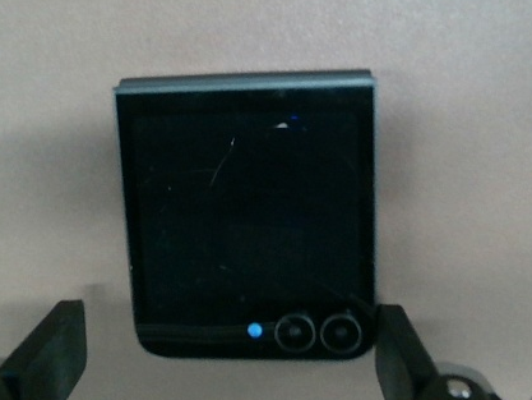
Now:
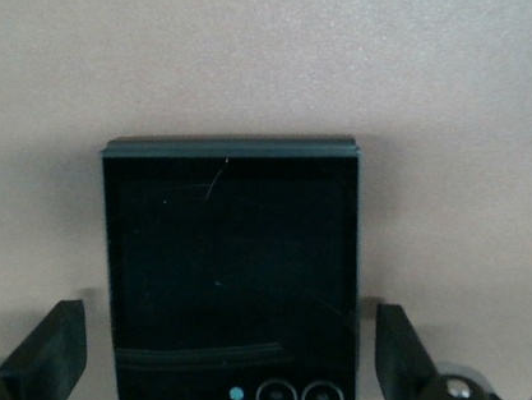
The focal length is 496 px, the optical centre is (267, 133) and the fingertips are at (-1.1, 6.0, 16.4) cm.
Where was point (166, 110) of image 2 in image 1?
[175, 65]
